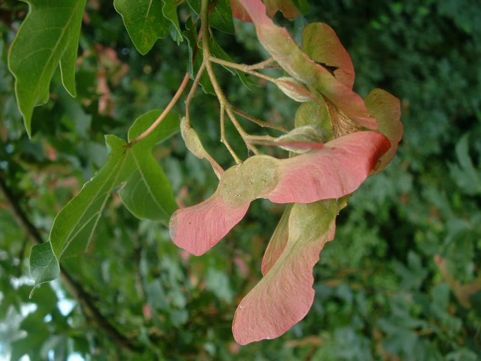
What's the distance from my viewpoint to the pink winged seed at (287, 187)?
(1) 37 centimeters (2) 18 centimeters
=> 2
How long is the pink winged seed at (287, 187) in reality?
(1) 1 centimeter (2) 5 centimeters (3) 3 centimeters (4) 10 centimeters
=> 2
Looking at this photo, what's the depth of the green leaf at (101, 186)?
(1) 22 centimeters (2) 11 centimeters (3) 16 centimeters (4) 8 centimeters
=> 1
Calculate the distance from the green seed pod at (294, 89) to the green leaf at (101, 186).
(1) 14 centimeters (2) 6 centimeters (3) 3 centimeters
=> 2
